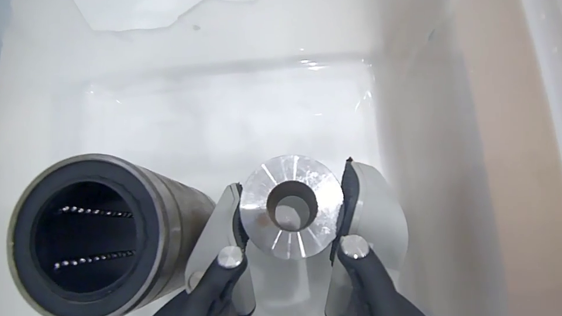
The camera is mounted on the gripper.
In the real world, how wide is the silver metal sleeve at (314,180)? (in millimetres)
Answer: 37
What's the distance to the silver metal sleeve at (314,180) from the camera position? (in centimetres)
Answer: 10.4
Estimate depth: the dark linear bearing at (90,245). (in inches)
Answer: 4.0
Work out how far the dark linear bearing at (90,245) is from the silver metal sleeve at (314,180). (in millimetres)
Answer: 85
